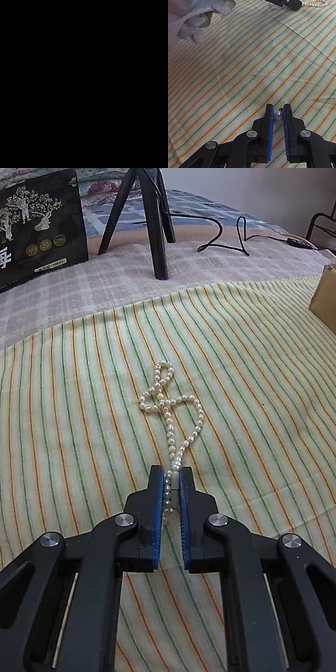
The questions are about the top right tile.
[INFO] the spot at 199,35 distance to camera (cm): 15.3
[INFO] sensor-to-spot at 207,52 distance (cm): 17.7
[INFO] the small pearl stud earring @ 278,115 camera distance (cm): 11.8
